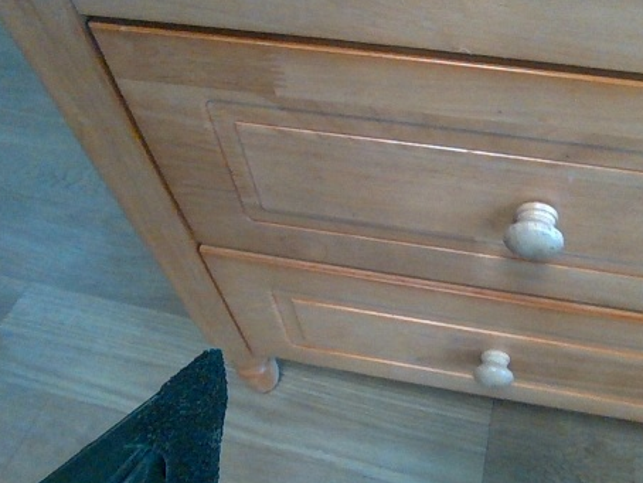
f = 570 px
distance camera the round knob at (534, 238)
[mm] ~235 mm.
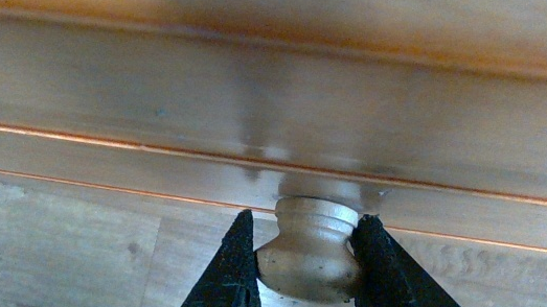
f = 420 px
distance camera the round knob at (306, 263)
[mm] ~82 mm.
